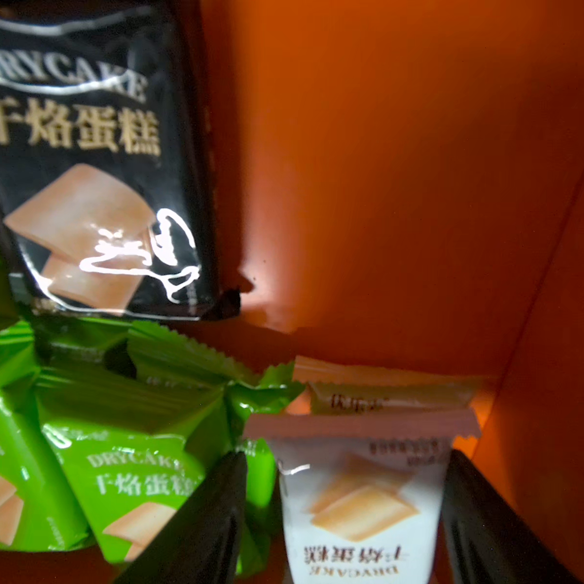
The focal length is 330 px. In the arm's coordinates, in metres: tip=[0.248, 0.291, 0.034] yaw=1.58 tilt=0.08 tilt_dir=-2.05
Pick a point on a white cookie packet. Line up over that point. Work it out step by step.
White cookie packet: pixel (362, 467)
Where the gripper would land: (340, 473)
Error right in the picture ≈ 0.005 m
Error up in the picture ≈ 0.013 m
Picture right, in the arm's axes = (cos(yaw), sin(yaw)) = (cos(1.58), sin(1.58)) = (-0.009, 1.000)
Picture up, in the arm's axes = (-sin(yaw), cos(yaw)) = (-1.000, -0.009)
Move = error right · picture right + error up · picture up = 0.005 · (-0.009, 1.000) + 0.013 · (-1.000, -0.009) = (-0.013, 0.005) m
Target = tip + move = (0.248, 0.291) + (-0.013, 0.005) = (0.235, 0.296) m
Length of the move = √((-0.013)² + 0.005²) = 0.014 m
Already lined up (within 0.02 m)? 0.014 < 0.02, so yes
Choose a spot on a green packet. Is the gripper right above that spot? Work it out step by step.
Green packet: pixel (138, 439)
Where the gripper would land: (340, 473)
Error right in the picture ≈ -0.051 m
Error up in the picture ≈ 0.018 m
Picture right, in the arm's axes = (cos(yaw), sin(yaw)) = (cos(1.58), sin(1.58)) = (-0.009, 1.000)
Picture up, in the arm's axes = (-sin(yaw), cos(yaw)) = (-1.000, -0.009)
Move = error right · picture right + error up · picture up = -0.051 · (-0.009, 1.000) + 0.018 · (-1.000, -0.009) = (-0.018, -0.051) m
Target = tip + move = (0.248, 0.291) + (-0.018, -0.051) = (0.230, 0.240) m
Length of the move = √((-0.018)² + (-0.051)²) = 0.054 m
Lined up (within 0.02 m)? 0.054 ≥ 0.02, so no
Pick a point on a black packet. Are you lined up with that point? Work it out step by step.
Black packet: pixel (70, 90)
Where the gripper would land: (340, 473)
Error right in the picture ≈ -0.051 m
Error up in the picture ≈ 0.090 m
Picture right, in the arm's axes = (cos(yaw), sin(yaw)) = (cos(1.58), sin(1.58)) = (-0.009, 1.000)
Picture up, in the arm's axes = (-sin(yaw), cos(yaw)) = (-1.000, -0.009)
Move = error right · picture right + error up · picture up = -0.051 · (-0.009, 1.000) + 0.090 · (-1.000, -0.009) = (-0.090, -0.052) m
Target = tip + move = (0.248, 0.291) + (-0.090, -0.052) = (0.158, 0.239) m
Length of the move = √((-0.090)² + (-0.052)²) = 0.104 m
Lined up (within 0.02 m)? 0.104 ≥ 0.02, so no
